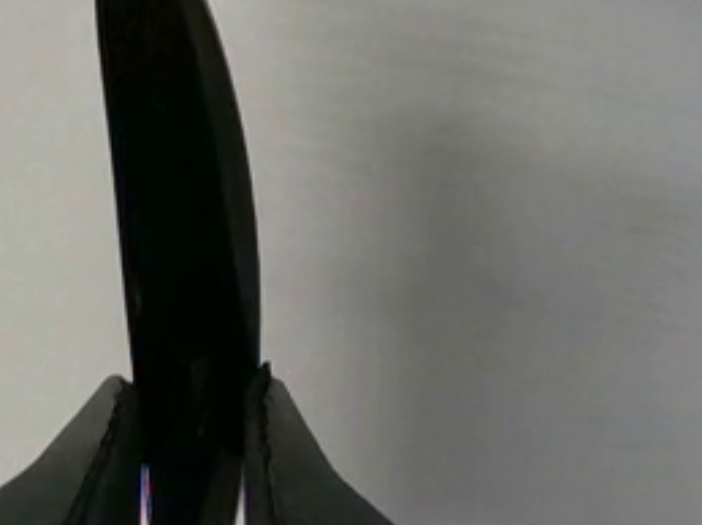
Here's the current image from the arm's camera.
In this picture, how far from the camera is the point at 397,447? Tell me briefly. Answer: Seen from the camera, the point at 397,447 lies at a depth of 244 mm.
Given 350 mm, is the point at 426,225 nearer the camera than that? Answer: yep
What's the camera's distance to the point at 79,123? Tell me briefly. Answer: From where the picture was taken, the point at 79,123 is about 231 mm away.
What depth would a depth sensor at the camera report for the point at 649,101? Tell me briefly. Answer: In this image, the depth of the point at 649,101 is roughly 203 mm.
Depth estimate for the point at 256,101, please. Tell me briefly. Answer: The camera is separated from the point at 256,101 by 220 mm.
